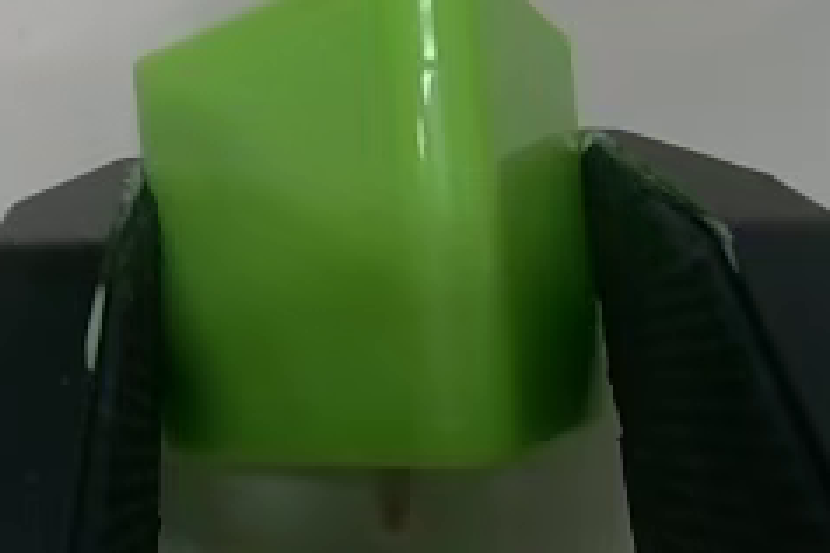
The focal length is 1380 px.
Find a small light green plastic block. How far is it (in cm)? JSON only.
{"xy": [362, 141], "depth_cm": 8.3}
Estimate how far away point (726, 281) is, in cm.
7.3
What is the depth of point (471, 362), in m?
0.077
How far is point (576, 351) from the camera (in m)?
0.089
